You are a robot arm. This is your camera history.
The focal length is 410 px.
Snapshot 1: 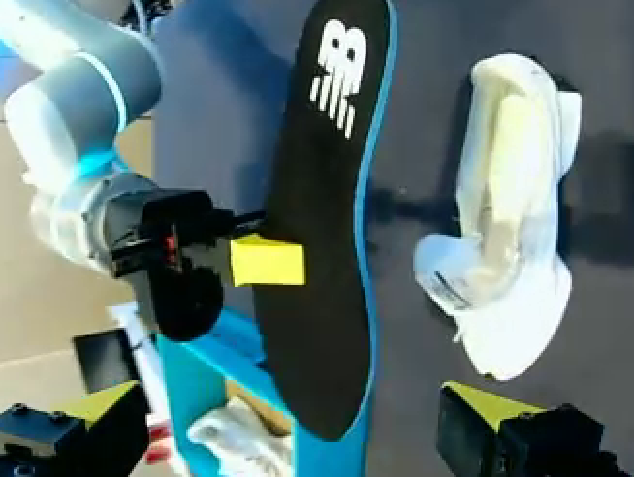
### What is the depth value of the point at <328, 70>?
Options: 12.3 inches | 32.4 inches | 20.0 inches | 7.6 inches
7.6 inches

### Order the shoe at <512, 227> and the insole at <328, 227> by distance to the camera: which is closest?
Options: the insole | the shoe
the insole

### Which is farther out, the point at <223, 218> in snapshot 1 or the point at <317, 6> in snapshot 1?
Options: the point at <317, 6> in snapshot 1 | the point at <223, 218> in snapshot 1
the point at <223, 218> in snapshot 1

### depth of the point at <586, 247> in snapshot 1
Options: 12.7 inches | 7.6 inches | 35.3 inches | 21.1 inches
12.7 inches

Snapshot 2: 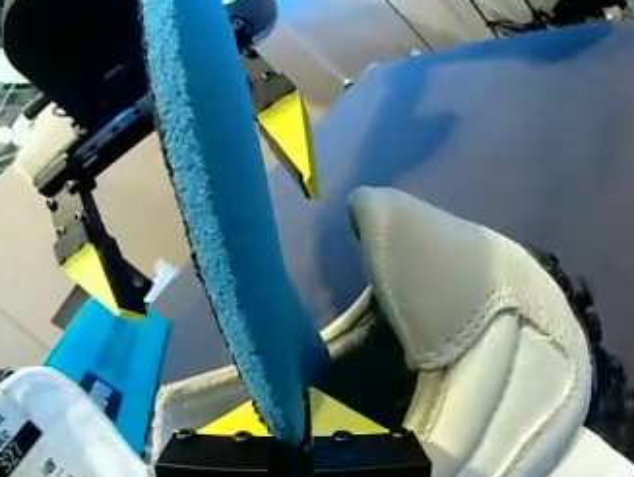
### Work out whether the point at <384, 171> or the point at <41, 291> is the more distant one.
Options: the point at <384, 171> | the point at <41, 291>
the point at <41, 291>

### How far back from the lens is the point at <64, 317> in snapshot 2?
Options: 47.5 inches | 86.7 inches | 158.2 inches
47.5 inches

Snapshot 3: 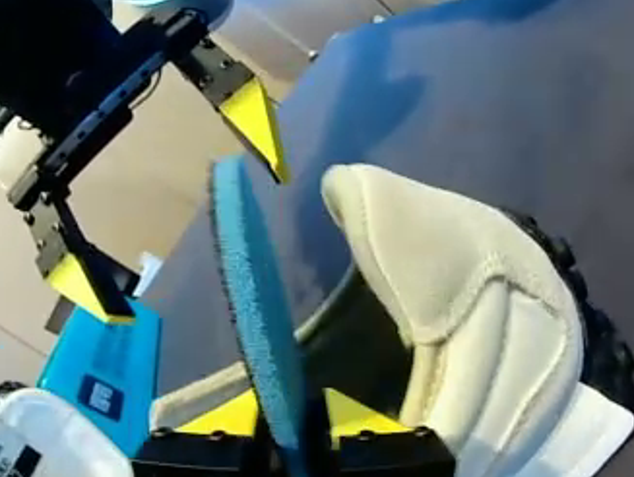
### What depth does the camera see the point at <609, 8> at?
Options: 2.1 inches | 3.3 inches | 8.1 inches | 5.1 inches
8.1 inches

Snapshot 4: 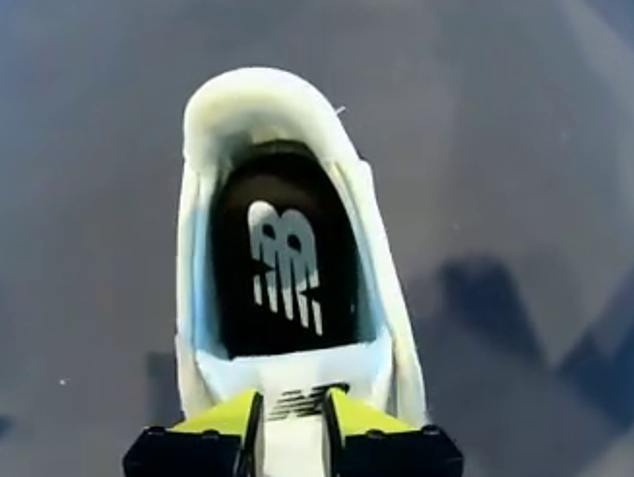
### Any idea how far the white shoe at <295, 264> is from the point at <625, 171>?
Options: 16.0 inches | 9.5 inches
9.5 inches

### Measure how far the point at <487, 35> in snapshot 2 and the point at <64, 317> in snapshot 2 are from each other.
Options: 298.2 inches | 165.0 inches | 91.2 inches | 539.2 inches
91.2 inches

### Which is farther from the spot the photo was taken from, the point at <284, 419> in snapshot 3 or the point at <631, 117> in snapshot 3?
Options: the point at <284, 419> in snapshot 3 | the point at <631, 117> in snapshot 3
the point at <631, 117> in snapshot 3

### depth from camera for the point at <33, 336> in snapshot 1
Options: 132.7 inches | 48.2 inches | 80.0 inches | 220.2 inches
80.0 inches

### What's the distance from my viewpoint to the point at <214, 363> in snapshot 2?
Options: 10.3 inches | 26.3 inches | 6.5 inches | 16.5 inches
16.5 inches

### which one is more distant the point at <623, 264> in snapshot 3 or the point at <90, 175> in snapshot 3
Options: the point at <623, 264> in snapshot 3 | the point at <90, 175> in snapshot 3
the point at <90, 175> in snapshot 3

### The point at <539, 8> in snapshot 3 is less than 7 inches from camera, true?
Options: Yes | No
No

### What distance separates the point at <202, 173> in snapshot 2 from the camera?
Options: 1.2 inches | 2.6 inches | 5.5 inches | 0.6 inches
2.6 inches

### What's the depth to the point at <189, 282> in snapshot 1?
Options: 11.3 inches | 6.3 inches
11.3 inches

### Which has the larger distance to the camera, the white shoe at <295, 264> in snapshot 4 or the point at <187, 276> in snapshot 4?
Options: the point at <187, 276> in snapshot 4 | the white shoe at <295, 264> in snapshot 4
the white shoe at <295, 264> in snapshot 4

